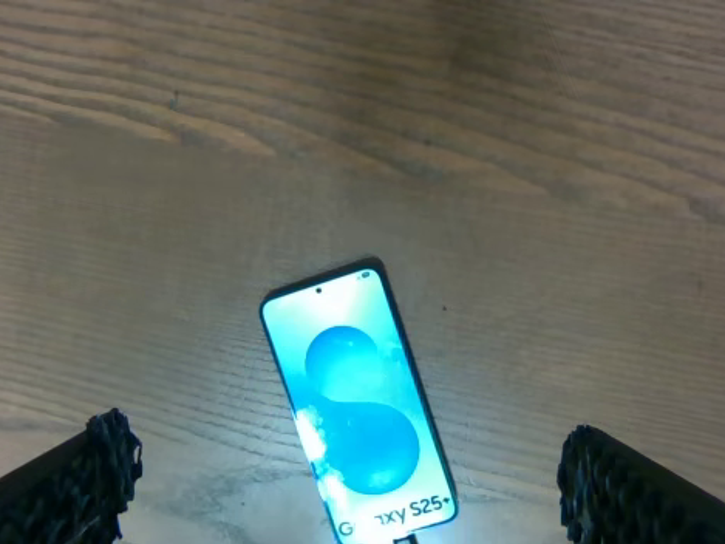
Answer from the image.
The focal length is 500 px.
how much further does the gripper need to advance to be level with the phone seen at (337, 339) 17.4 cm
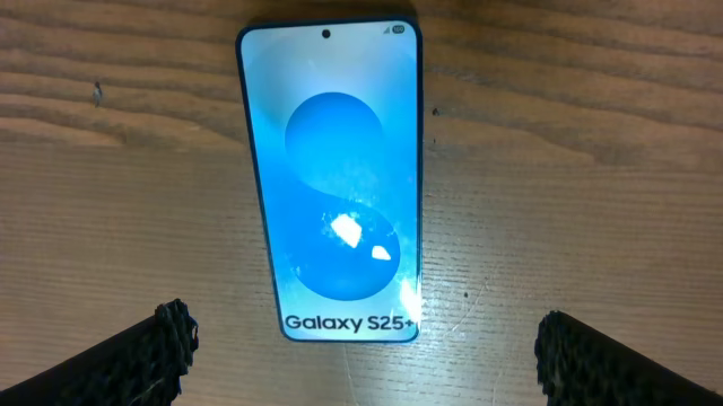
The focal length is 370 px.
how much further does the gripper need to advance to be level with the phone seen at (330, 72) 8.6 cm
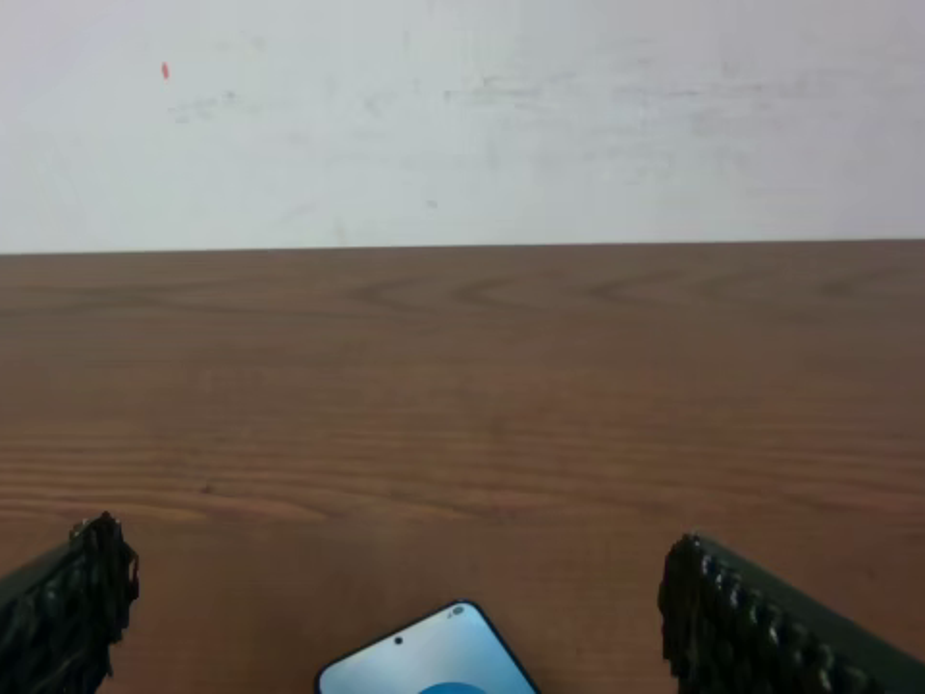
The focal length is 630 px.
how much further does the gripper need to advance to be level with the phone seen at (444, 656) 9.7 cm
